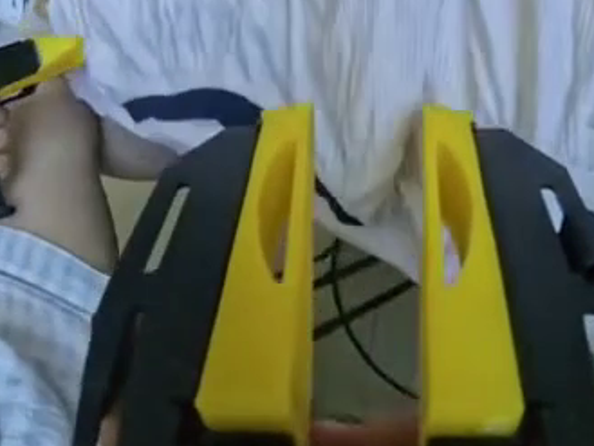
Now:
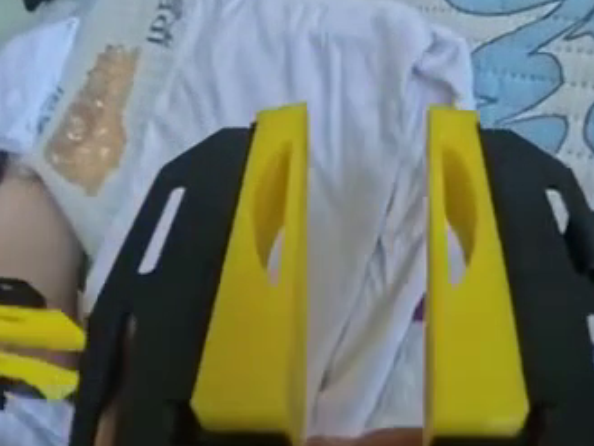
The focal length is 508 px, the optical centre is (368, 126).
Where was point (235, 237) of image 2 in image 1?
moved
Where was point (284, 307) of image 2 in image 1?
moved
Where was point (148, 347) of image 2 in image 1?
on the gripper
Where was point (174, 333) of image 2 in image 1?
on the gripper
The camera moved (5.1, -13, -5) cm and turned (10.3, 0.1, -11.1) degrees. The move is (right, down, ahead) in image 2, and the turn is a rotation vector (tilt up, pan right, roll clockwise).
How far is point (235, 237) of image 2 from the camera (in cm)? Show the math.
In image 1: it moved, so can't triangulate
Depth by eye ≈ 8.3 cm
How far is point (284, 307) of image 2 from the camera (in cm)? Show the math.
In image 1: it moved, so can't triangulate
Depth by eye ≈ 7.2 cm
